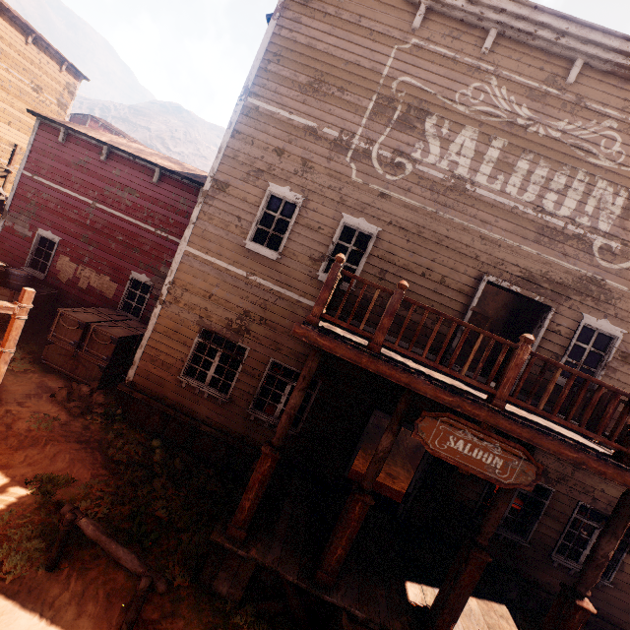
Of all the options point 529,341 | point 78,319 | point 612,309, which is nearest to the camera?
point 529,341

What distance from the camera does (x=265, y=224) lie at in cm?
946

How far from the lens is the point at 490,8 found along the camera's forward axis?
702 centimetres

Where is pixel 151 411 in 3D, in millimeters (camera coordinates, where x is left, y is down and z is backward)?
(4415, 2612, -8484)

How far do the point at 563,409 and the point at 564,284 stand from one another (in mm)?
2913

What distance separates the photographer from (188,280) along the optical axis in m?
8.14

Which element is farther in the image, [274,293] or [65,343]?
[65,343]

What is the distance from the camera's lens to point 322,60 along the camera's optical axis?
7.63m

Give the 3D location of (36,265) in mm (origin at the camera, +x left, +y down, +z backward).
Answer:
(10725, -1917, -12148)

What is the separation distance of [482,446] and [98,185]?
13.9 m

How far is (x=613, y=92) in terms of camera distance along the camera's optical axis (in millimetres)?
7035

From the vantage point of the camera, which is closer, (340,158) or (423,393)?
(423,393)

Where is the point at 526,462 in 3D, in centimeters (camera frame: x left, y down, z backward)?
(-291, 203, -435)

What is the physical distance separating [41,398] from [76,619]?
5755mm

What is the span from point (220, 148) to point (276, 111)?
1633mm

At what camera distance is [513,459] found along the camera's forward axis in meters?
4.36

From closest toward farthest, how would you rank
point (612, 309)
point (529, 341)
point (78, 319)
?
1. point (529, 341)
2. point (612, 309)
3. point (78, 319)

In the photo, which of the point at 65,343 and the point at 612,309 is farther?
the point at 65,343

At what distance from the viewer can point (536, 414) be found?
614cm

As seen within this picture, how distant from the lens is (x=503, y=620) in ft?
20.0

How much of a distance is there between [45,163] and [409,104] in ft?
42.1

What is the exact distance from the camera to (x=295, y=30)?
767 cm

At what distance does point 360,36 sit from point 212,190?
5118mm
